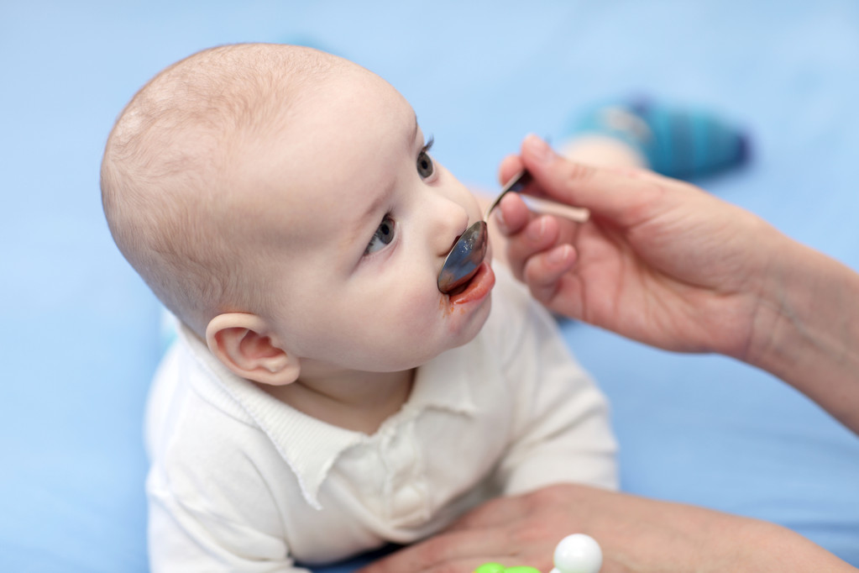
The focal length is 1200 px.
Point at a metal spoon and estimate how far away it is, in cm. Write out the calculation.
Pixel: (474, 243)
Edge pixels: (442, 291), (523, 169)
Apparent size = √((523 - 442)² + (291 - 169)²) = 146 px
True size ≈ 7.0 cm
Distance from the camera = focal length × true size / apparent size = 1200 × 7.0 / 146 = 57.5 cm
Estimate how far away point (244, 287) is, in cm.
56.2
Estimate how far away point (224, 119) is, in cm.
53.8
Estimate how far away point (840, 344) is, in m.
0.662
